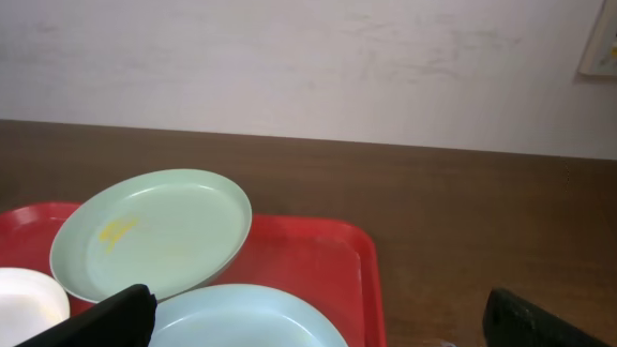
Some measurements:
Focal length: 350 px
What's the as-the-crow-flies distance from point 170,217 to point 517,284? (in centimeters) They're about 36.2 cm apart.
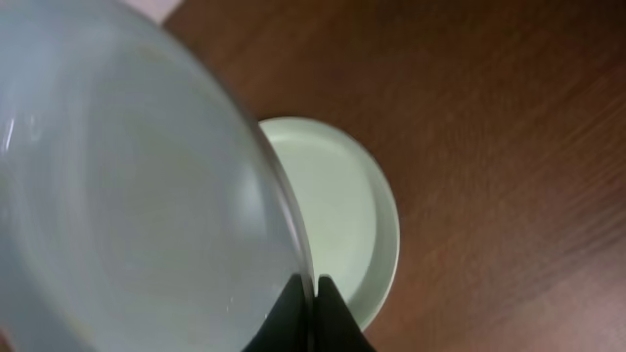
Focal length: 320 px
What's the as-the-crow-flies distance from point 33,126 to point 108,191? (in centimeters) They're about 4.1 cm apart.
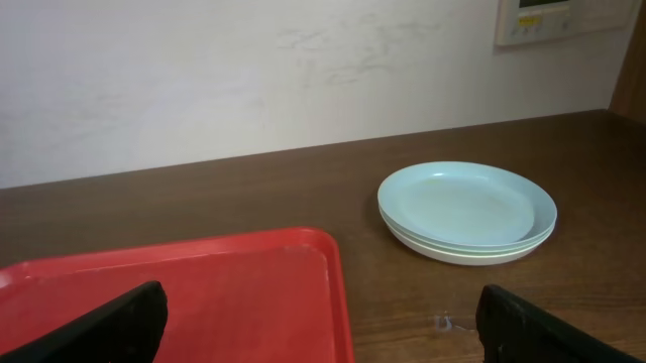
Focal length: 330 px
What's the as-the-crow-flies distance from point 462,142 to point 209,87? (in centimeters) They're about 45.5 cm apart.
